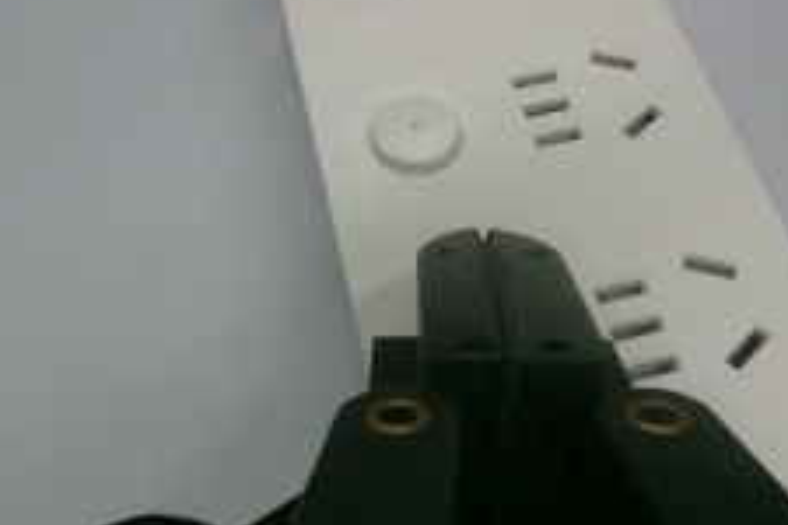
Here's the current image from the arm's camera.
The round button at <418, 127> is roughly 1.4 centimetres across.
